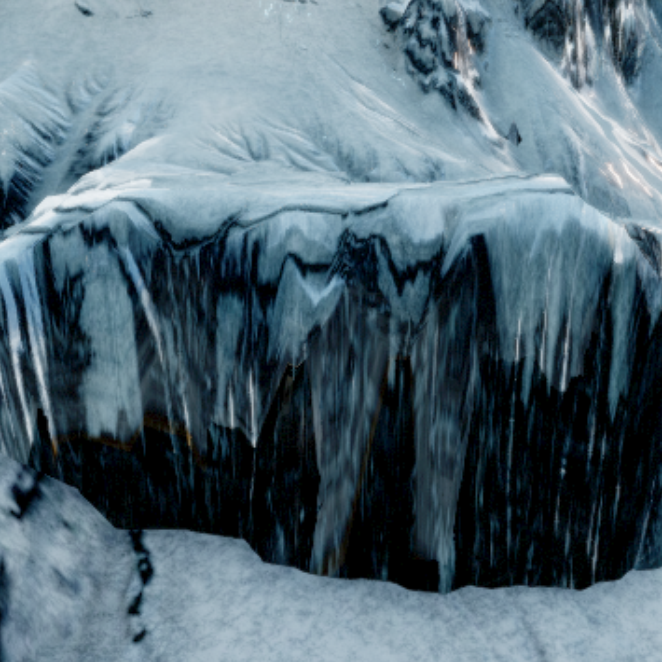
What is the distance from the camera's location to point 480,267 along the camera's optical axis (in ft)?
5.73

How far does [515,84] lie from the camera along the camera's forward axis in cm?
533

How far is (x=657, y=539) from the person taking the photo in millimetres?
2378

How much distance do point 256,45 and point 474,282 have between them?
3.31 meters

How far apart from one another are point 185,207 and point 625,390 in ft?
5.34

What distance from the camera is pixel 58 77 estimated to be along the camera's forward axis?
151 inches

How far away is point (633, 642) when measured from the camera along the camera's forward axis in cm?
211

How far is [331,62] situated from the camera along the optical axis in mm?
4322

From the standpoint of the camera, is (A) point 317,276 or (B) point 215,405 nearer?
(A) point 317,276

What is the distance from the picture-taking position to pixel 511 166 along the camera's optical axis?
15.0 ft

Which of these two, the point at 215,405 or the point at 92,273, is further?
the point at 215,405

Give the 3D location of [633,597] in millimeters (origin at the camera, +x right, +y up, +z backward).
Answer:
(1170, -1024, -2256)

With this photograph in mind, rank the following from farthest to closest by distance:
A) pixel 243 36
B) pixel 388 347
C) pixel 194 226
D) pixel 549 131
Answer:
pixel 549 131 > pixel 243 36 > pixel 194 226 > pixel 388 347

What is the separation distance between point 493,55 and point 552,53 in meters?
0.98

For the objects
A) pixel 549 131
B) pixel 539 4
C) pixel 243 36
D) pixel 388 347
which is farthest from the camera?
pixel 539 4

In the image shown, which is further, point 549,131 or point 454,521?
point 549,131

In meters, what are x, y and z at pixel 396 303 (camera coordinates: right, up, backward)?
(0.21, 0.09, -1.85)

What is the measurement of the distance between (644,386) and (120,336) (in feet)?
5.86

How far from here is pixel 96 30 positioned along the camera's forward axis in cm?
420

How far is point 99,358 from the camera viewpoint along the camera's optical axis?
2000 mm

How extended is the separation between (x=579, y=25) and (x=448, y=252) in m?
5.83

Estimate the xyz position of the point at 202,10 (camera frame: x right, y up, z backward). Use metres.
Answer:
(-0.95, 2.41, -4.46)

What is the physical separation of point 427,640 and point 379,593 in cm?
22
